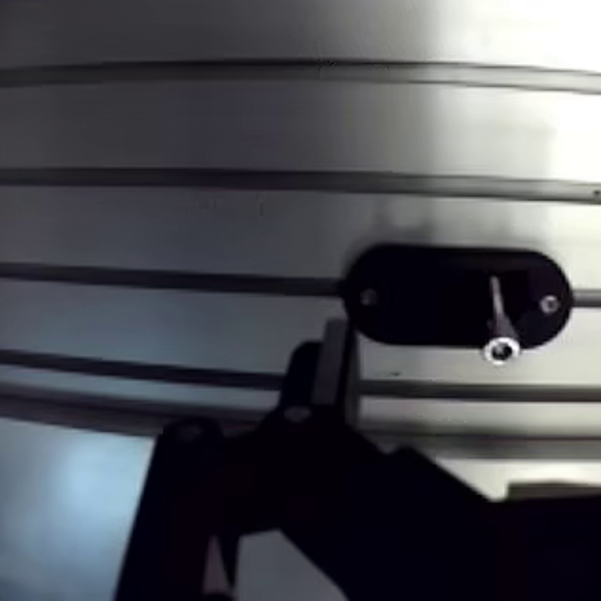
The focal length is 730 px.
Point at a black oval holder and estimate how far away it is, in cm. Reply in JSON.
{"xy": [454, 294], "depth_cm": 31.9}
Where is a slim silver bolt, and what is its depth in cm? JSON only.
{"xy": [497, 323], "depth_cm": 29.3}
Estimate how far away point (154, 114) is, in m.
0.318
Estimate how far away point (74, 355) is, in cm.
35.0
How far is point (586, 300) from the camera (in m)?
0.338
